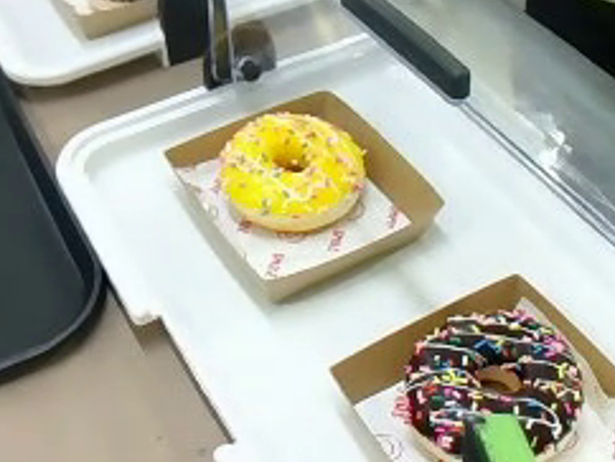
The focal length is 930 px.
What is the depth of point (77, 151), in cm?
61.4
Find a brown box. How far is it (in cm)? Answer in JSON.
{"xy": [392, 176], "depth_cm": 58.4}
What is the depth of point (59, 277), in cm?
55.3
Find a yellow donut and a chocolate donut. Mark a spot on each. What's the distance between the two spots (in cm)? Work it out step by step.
Yellow donut: pixel (290, 171), depth ≈ 58.3 cm
Chocolate donut: pixel (506, 361), depth ≈ 45.5 cm
Gap in the image plane ≈ 14.3 cm
Depth gap = 58.3 − 45.5 = 12.8 cm
Straight-line distance = √(gap in the image plane² + depth gap²) = √(14.3² + 12.8²) = 19.2 cm
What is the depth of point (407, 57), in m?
0.40
